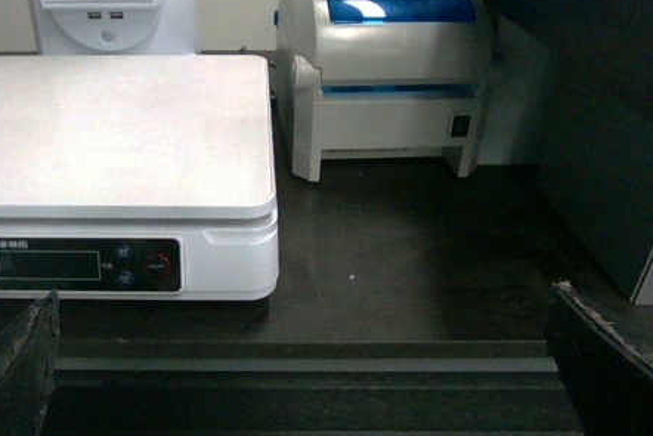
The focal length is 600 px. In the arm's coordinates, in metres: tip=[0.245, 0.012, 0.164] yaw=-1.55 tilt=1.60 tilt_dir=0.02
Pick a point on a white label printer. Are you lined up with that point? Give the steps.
White label printer: at (384, 45)
Spot straight below the gripper: below the image
Error right in the image ≈ 0.105 m
Error up in the image ≈ 0.412 m
Image right, in the arm's axes = (cos(yaw), sin(yaw)) = (cos(-1.55), sin(-1.55)) = (0.021, -1.000)
Image up, in the arm's axes = (-sin(yaw), cos(yaw)) = (1.000, 0.021)
Move = error right × image right + error up × image up = 0.105 × (0.021, -1.000) + 0.412 × (1.000, 0.021) = (0.414, -0.096) m
New position = tip + move = (0.245, 0.012) + (0.414, -0.096) = (0.659, -0.084) m
Length of the move = √(0.414² + (-0.096)²) = 0.425 m
Lined up (within 0.02 m)? 0.425 ≥ 0.02, so no
